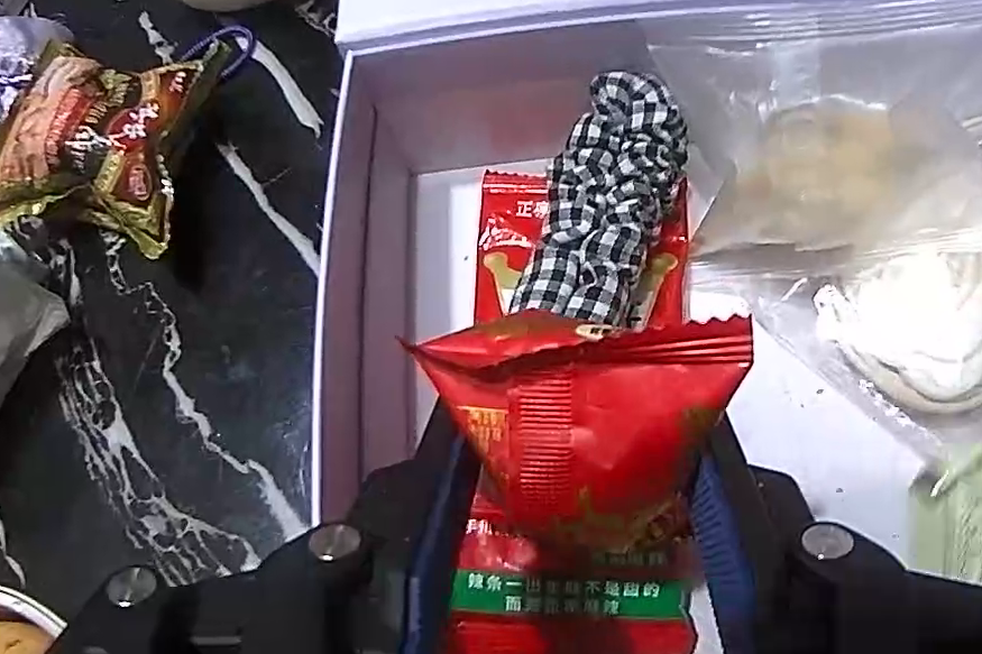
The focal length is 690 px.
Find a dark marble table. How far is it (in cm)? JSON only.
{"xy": [207, 279], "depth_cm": 19.9}
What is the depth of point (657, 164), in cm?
17.0
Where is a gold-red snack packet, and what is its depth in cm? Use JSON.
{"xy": [88, 149], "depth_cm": 18.2}
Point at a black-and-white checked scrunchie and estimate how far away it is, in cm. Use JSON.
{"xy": [611, 193], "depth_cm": 16.7}
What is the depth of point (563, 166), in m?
0.18
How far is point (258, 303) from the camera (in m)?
0.19
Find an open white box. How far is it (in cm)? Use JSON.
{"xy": [354, 328], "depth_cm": 14.3}
